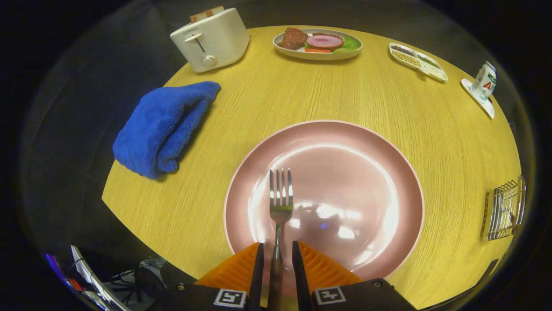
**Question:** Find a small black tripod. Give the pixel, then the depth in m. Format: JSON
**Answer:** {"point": null, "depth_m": null}

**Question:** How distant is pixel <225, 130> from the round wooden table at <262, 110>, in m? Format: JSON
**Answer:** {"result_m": 0.062}

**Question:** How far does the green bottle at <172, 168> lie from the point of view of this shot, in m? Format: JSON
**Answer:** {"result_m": null}

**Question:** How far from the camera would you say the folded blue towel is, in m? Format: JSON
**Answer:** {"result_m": 0.189}

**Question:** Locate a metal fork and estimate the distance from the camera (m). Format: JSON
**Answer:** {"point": [280, 204], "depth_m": 0.168}

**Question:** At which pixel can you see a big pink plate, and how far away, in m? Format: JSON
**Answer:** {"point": [359, 169], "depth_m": 0.171}

